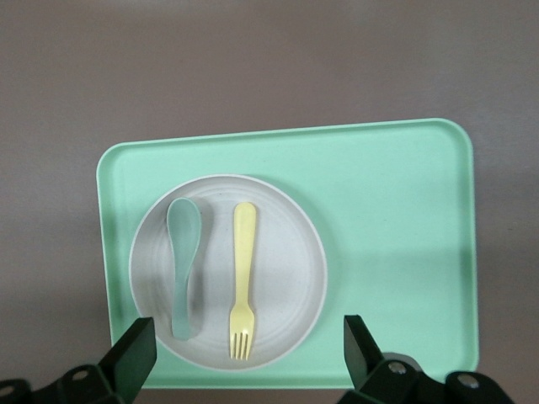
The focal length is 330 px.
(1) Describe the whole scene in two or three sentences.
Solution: A mint green tray with rounded corners lies on a brownish-grey surface. A round, pale grey-white plate sits on its left side, holding a muted green spoon and a yellow fork placed roughly side by side. Two black gripper fingers reach in from the bottom edge of the photo.
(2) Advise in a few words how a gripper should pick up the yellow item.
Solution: Pinch across the middle of its handle
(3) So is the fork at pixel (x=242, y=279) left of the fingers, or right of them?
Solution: left
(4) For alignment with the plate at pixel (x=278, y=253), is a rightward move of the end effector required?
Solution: yes
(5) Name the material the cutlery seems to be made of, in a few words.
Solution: Smooth, matte plastic
